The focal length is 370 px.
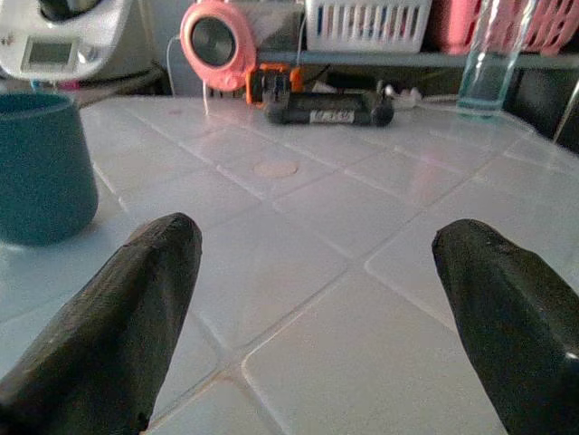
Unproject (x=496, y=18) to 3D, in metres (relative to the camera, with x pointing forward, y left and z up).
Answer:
(0.512, -0.290, 0.272)

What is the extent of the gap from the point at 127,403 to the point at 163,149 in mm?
417

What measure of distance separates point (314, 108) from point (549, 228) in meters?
0.330

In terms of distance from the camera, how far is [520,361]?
66mm

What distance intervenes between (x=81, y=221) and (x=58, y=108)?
3.11 inches

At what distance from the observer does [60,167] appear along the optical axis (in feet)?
0.758

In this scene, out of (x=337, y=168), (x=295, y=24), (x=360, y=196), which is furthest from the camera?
(x=295, y=24)

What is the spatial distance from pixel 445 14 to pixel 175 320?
29.57 inches

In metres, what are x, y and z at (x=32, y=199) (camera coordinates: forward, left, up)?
(0.231, 0.163, 0.008)

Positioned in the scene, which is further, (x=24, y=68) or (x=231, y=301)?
(x=24, y=68)

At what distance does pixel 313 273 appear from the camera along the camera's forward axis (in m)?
0.244

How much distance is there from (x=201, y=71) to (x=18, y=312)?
0.563m

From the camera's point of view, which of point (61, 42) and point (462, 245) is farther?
point (61, 42)

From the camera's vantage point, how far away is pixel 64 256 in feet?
0.818

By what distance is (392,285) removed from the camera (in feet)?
0.771

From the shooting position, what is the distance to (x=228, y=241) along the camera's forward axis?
10.73 inches

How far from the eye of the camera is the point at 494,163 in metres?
0.421

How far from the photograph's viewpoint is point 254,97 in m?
0.626

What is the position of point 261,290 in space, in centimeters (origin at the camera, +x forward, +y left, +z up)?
(22.7, 1.7, -4.8)

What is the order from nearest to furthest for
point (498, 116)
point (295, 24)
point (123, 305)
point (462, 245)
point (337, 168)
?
1. point (123, 305)
2. point (462, 245)
3. point (337, 168)
4. point (498, 116)
5. point (295, 24)

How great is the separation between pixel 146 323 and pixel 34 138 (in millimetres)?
203

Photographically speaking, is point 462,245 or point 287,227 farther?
point 287,227

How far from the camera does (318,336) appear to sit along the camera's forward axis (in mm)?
197
